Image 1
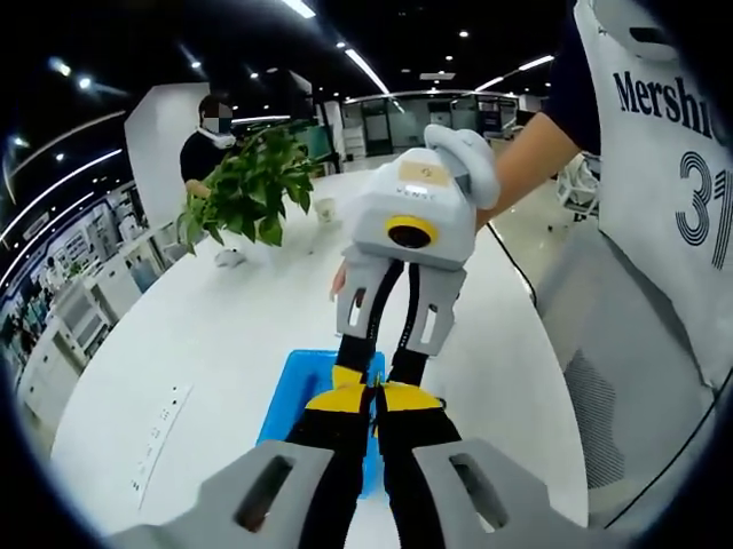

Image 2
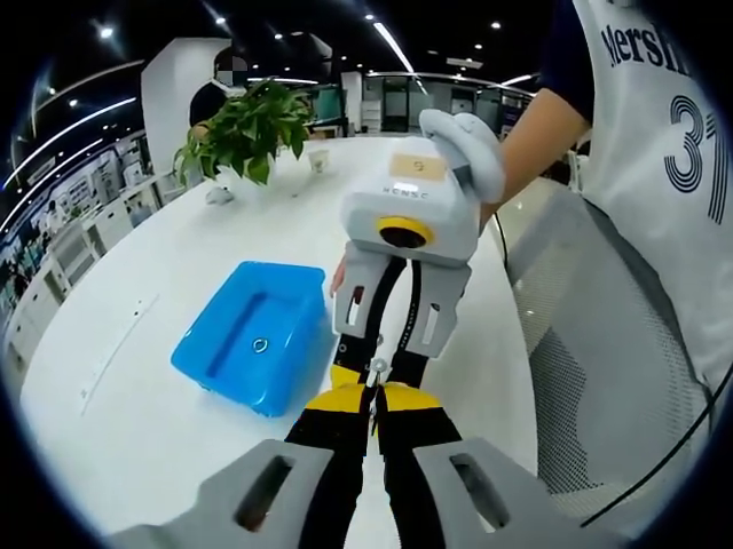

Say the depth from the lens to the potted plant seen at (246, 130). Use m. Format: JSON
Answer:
{"value_m": 0.41}
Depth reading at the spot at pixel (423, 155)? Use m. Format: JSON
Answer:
{"value_m": 0.11}
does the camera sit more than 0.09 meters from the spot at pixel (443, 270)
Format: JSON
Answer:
{"value": true}
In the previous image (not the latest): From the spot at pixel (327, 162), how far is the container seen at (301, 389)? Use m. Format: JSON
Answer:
{"value_m": 1.71}
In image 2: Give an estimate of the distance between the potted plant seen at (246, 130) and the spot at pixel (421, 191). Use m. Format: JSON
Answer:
{"value_m": 0.51}
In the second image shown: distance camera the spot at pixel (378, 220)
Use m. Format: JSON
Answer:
{"value_m": 0.11}
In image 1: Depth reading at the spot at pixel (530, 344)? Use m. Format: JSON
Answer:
{"value_m": 0.28}
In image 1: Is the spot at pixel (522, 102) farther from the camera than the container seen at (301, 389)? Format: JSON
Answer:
{"value": true}
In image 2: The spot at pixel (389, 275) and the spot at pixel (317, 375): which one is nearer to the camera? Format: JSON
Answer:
{"value": "spot at pixel (389, 275)"}
